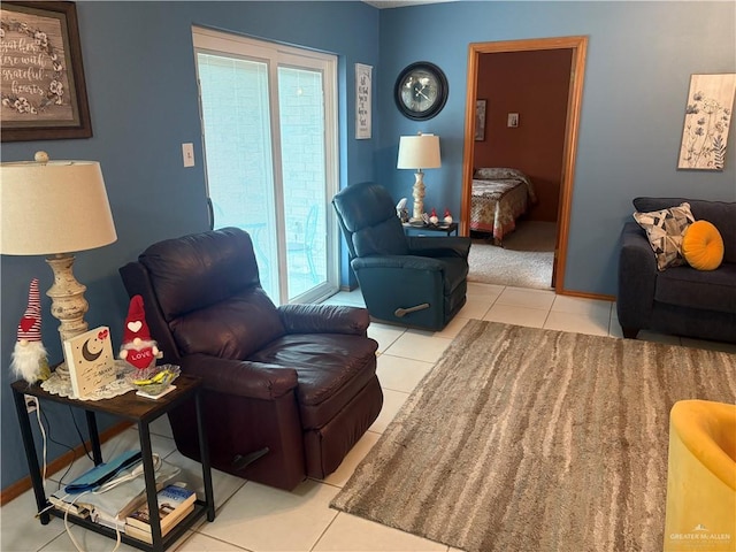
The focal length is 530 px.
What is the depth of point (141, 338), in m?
1.867
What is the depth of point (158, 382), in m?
1.848
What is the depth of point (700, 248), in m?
3.422
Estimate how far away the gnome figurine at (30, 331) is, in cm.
184.9
